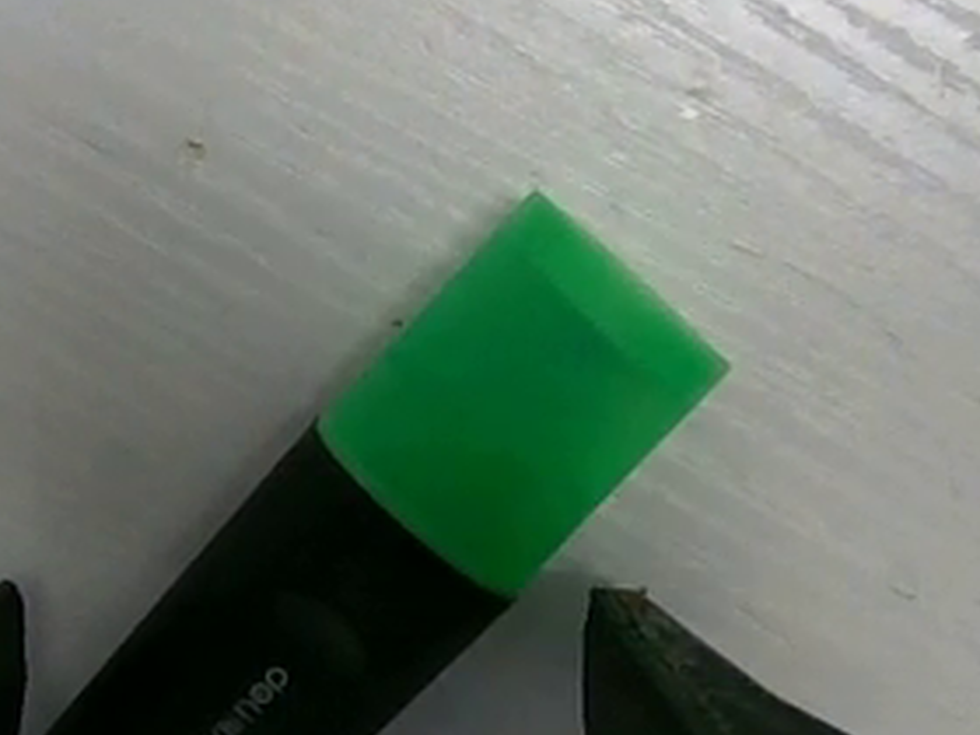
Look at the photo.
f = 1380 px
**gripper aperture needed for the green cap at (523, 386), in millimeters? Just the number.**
33

